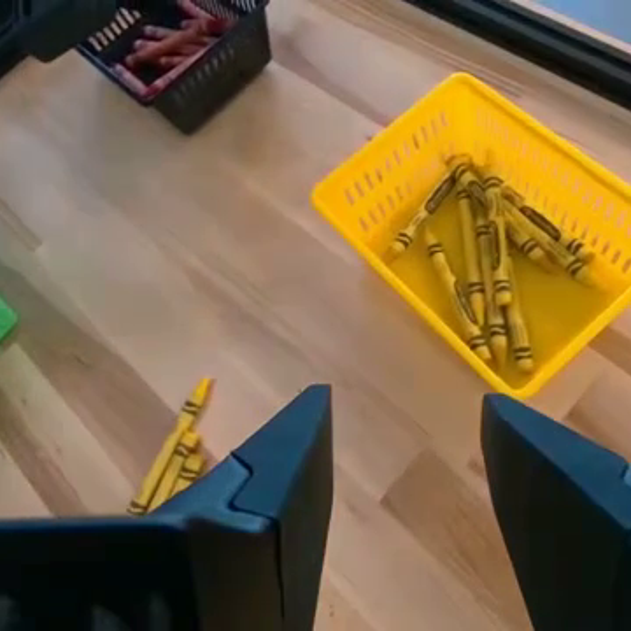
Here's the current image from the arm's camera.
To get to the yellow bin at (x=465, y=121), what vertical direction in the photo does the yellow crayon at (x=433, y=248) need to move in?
up
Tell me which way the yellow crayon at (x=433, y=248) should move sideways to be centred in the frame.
left
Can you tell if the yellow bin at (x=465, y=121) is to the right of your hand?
yes
